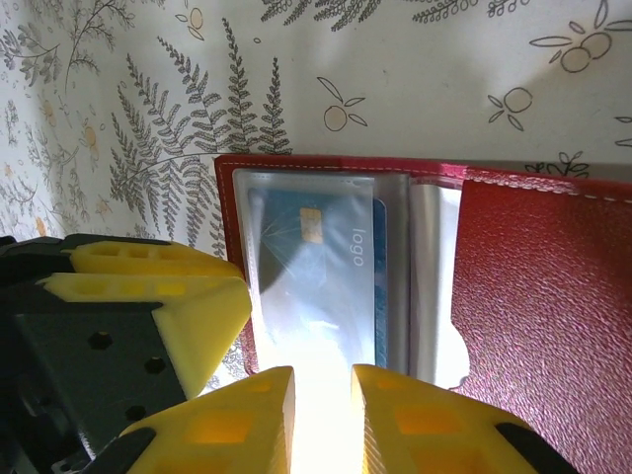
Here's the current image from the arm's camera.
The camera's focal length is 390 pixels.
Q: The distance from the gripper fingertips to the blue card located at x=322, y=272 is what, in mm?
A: 40 millimeters
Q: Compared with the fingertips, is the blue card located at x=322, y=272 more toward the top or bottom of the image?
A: top
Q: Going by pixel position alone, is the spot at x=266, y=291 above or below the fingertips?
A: above
